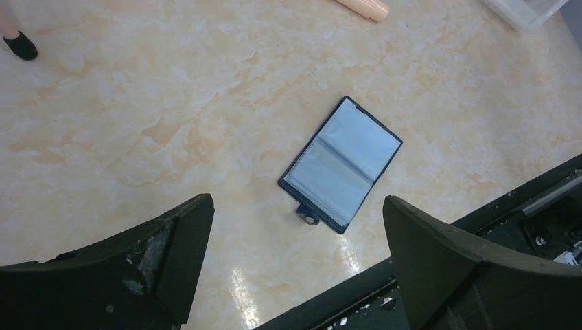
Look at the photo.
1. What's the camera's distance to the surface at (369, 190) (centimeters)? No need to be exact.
38 centimeters.
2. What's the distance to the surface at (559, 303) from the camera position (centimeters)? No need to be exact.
5 centimeters.
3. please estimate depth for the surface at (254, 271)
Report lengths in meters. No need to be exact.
0.33 meters.
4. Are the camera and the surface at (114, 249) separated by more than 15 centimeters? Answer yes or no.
No.
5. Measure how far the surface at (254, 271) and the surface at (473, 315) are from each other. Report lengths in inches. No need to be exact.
11 inches.
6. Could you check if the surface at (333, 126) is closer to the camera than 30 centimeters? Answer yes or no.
No.
